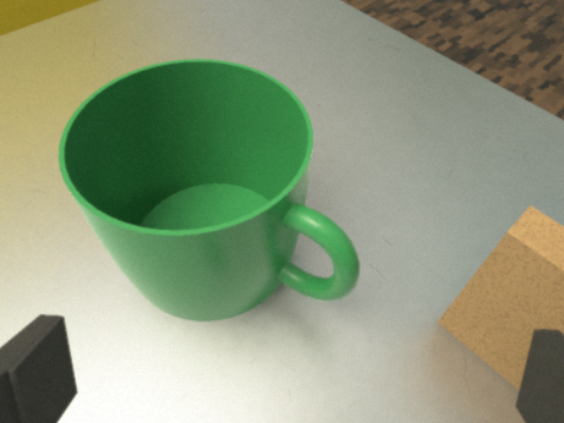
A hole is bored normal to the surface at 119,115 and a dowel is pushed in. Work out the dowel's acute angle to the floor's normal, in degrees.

About 89°

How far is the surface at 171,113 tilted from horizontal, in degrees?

About 88°

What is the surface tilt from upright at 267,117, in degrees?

About 1°

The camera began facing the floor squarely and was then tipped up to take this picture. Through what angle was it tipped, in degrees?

About 37°

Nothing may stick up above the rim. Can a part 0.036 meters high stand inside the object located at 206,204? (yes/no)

Yes

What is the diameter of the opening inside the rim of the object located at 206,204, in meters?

About 0.087 meters

